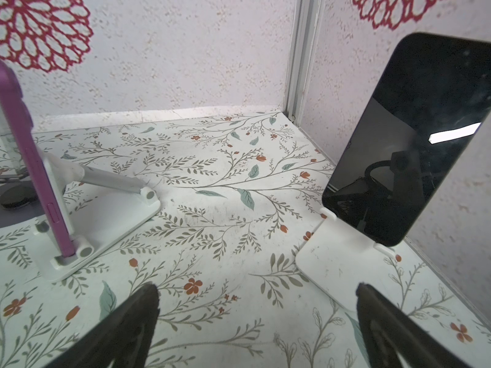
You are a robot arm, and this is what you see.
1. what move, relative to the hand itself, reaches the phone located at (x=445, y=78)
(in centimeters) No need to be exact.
It's 13 cm to the right, 8 cm up and 9 cm forward.
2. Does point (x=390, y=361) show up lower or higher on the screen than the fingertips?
Point (x=390, y=361) is lower in the frame.
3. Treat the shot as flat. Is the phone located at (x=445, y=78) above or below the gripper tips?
The phone located at (x=445, y=78) appears above the gripper tips in the shot.
